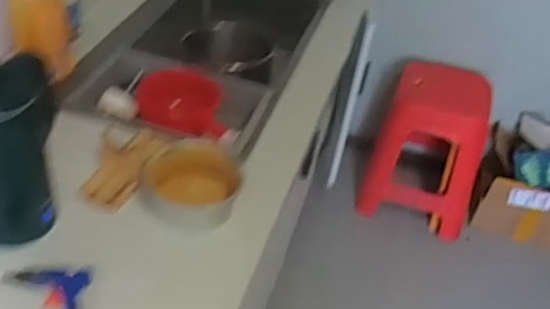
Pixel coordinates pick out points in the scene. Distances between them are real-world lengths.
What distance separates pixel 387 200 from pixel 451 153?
0.28 m

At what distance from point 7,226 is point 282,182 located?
0.47 m

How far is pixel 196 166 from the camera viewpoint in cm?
106.4

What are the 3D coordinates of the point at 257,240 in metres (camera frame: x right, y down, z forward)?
(-0.031, 0.143, 1.027)

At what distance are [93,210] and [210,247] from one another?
204mm

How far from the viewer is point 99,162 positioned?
1.04 metres

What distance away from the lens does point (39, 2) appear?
119.6cm

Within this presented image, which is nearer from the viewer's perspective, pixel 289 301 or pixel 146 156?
pixel 146 156

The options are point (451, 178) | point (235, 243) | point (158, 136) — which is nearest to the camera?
point (235, 243)

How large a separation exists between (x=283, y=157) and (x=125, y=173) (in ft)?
0.98

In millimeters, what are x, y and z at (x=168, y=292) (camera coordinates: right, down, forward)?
(-164, 212, 933)

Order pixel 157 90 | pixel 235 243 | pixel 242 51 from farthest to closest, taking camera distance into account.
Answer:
1. pixel 242 51
2. pixel 157 90
3. pixel 235 243

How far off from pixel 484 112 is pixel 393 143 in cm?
31.0

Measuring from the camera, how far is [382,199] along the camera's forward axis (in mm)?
2183

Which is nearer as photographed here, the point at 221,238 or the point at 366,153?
the point at 221,238

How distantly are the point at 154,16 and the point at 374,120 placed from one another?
1.00 metres

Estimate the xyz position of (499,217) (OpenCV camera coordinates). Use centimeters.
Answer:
(78.8, 22.2, 220.4)

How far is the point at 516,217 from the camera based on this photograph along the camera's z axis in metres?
2.19

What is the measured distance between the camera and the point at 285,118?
1245 millimetres

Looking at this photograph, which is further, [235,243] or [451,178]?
[451,178]

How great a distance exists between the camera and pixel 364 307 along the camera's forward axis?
7.003ft

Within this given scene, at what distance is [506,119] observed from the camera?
250.6cm

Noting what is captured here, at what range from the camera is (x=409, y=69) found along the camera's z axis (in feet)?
6.76
